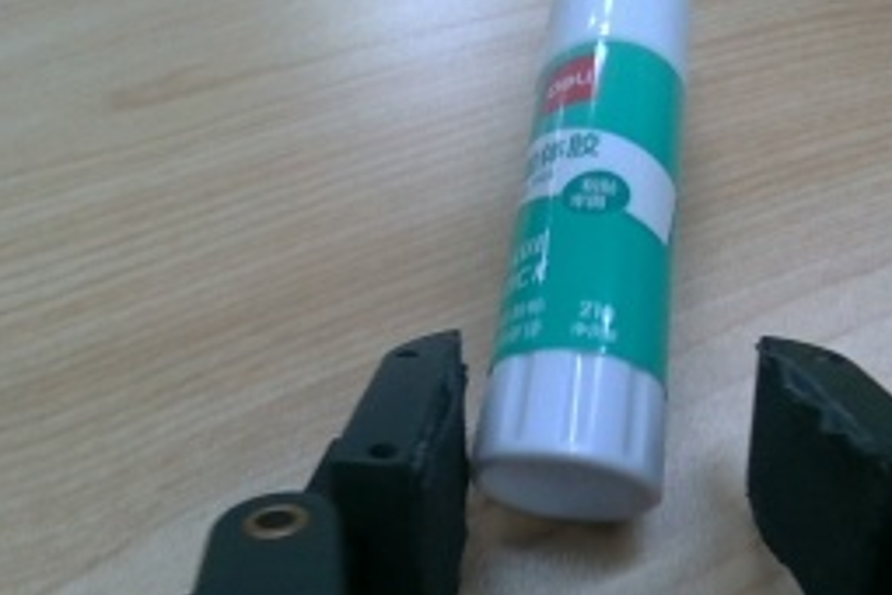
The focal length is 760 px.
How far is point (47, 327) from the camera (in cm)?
12.7
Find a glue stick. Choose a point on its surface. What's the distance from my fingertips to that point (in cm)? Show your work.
Where the fingertips would meet: pixel (604, 428), depth: about 11.2 cm
Glue stick: pixel (568, 446), depth: about 8.9 cm
Ahead = object depth - fingertip depth = 8.9 - 11.2 = -2.3 cm
Right of the fingertips: about -0.6 cm
Down from the fingertips: about 0.1 cm
Total distance = sqrt(ahead^2 + right^2 + down^2) = sqrt((-2.3)^2 + (-0.6)^2 + 0.1^2) = 2.4 cm
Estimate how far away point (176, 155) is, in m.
0.144
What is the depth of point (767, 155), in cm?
14.0
